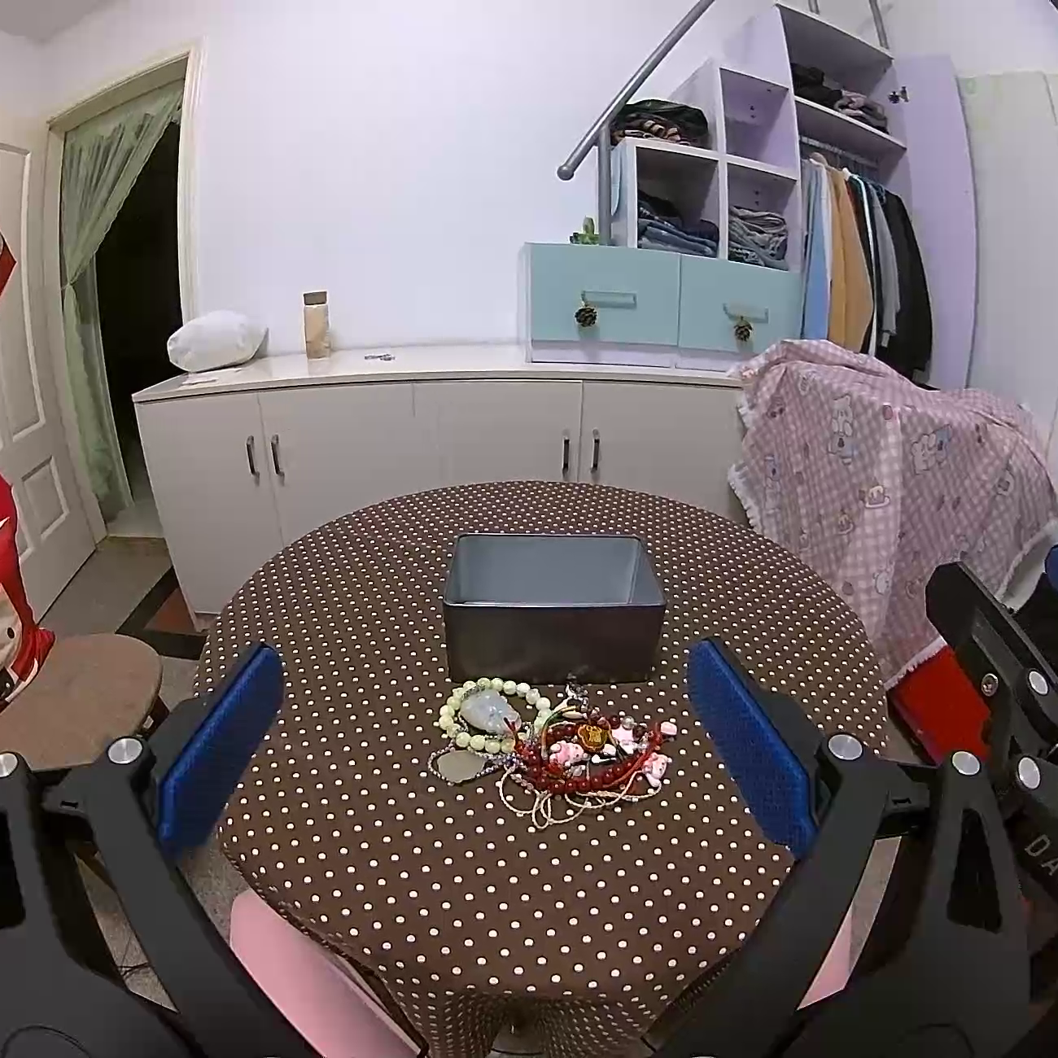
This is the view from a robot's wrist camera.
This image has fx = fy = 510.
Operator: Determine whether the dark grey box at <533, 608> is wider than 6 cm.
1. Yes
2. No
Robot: 1. Yes
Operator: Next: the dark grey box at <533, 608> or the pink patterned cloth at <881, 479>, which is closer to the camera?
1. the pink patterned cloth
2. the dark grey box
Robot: 2. the dark grey box
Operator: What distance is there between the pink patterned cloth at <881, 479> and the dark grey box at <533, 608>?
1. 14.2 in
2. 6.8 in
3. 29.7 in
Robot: 3. 29.7 in
